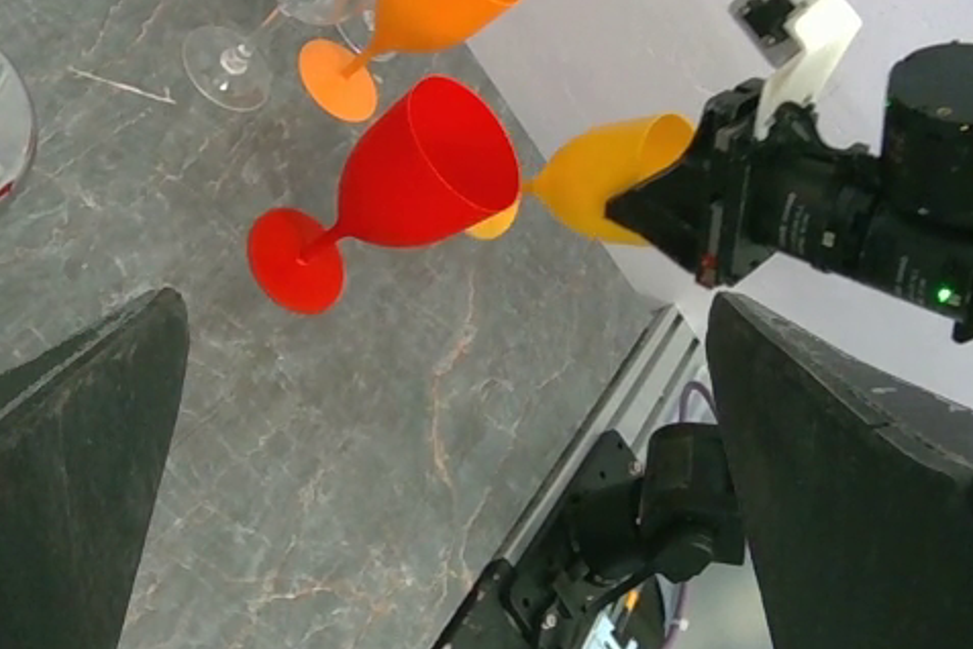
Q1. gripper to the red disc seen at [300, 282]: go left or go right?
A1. left

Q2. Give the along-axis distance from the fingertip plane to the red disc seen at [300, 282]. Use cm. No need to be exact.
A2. 25 centimetres

